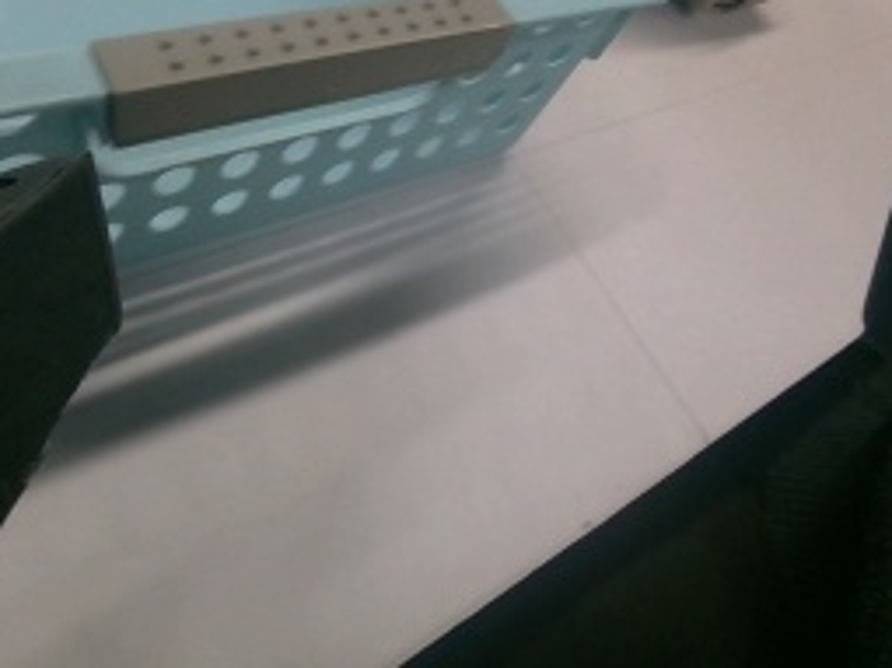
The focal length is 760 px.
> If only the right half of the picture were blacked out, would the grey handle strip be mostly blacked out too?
no
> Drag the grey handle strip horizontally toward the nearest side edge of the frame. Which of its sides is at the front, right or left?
left
